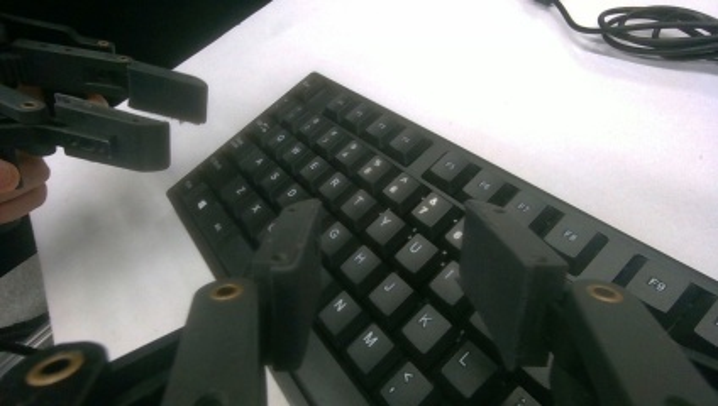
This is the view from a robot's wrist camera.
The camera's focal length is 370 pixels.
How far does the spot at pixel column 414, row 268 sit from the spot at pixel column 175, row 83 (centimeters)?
15.7 centimeters
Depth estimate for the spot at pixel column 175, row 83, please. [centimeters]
19.4 centimeters
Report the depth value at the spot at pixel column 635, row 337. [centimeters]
5.6 centimeters
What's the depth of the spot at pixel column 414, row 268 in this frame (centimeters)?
14.5 centimeters
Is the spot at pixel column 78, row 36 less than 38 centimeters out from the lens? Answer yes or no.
Yes
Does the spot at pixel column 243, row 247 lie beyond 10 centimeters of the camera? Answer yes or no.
Yes
